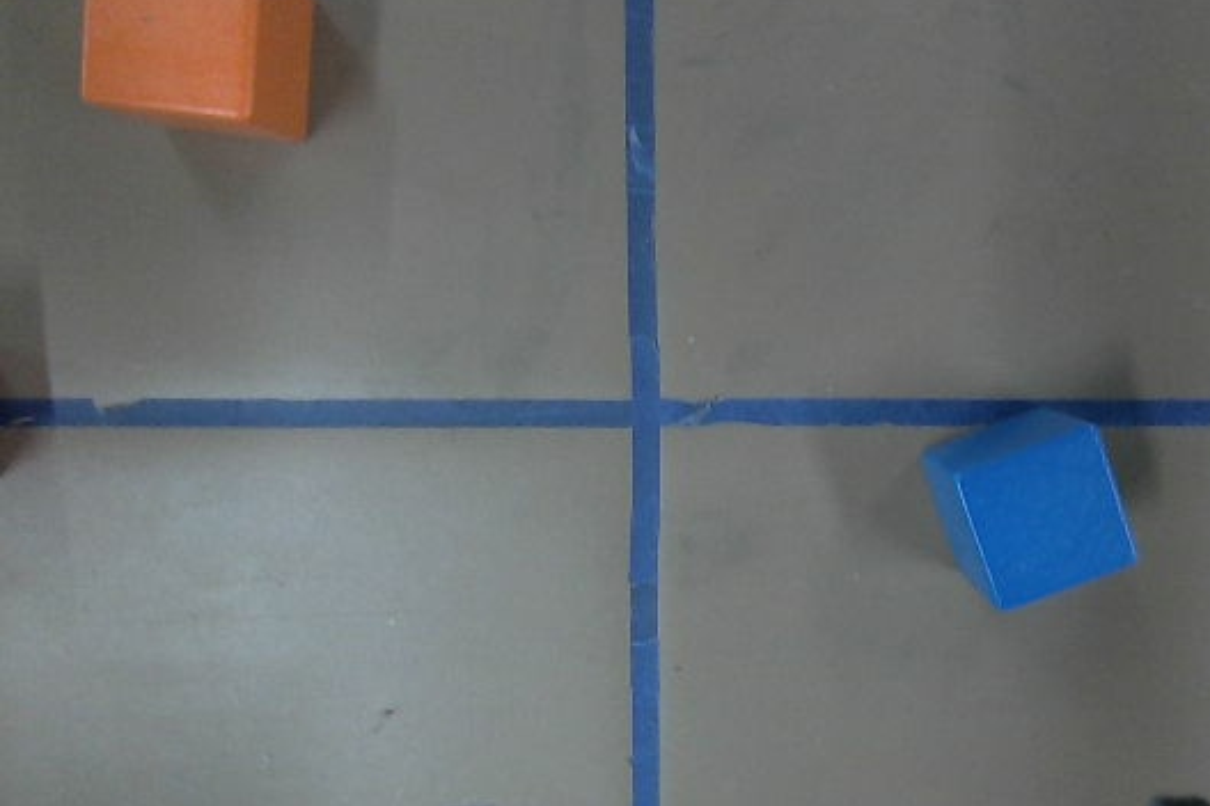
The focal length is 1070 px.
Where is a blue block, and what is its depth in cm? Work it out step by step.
Position in the image: (1025, 495)
Endpoints: (1001, 422), (1062, 590)
Span in the image = √((1062 - 1001)² + (590 - 422)²) = 179 px
True span ≈ 6.2 cm
Distance from the camera = focal length × true span / span in the image = 1070 × 6.2 / 179 = 37.1 cm
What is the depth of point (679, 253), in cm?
37.3
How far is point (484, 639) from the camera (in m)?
0.389
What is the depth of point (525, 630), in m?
0.389
